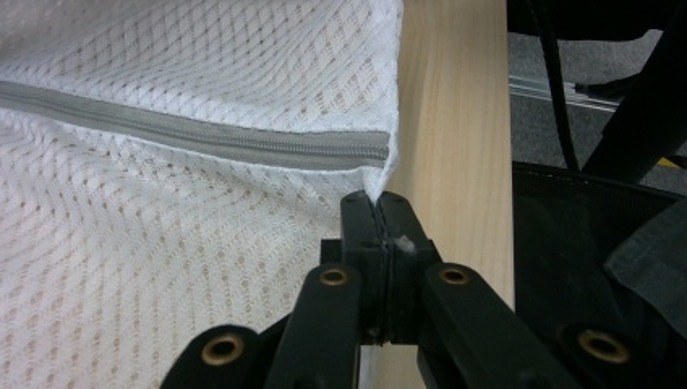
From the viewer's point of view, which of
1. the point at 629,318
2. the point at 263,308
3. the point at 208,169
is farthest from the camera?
the point at 629,318

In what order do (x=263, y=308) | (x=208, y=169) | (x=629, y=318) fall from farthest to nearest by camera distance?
(x=629, y=318)
(x=208, y=169)
(x=263, y=308)

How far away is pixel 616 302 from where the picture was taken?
16.4 centimetres

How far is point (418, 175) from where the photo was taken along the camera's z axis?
0.151 meters

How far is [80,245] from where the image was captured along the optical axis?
106mm

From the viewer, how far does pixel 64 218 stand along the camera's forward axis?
0.113 metres

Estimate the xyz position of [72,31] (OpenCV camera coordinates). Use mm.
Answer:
(-135, -81, 173)

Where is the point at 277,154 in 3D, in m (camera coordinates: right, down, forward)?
(-0.024, -0.015, 0.129)

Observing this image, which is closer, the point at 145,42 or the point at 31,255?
the point at 31,255

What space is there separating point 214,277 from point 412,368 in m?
0.064

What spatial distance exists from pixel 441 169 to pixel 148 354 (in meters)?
0.128

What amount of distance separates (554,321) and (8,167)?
0.759ft

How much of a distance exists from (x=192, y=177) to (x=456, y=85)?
0.136m

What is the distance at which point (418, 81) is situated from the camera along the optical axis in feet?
0.596

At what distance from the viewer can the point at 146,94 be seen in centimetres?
15.5

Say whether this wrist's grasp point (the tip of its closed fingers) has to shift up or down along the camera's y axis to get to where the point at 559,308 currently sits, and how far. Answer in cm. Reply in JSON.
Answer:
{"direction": "down", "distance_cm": 4.7}

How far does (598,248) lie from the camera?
180 mm

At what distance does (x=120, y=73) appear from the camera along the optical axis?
164 millimetres

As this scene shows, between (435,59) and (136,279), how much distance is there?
6.85 inches

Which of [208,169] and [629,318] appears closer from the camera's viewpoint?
[208,169]

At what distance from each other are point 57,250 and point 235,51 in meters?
0.111

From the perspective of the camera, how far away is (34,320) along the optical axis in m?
0.111

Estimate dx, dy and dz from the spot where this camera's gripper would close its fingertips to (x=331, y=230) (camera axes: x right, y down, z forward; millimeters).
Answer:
(-14, 5, 4)

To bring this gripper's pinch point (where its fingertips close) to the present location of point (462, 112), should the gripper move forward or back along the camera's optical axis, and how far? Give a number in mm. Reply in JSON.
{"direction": "forward", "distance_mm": 59}

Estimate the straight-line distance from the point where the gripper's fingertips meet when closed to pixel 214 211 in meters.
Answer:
0.053

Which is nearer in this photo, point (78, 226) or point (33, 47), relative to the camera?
point (78, 226)

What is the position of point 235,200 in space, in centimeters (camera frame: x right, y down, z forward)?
(-3.8, 0.2, 12.3)
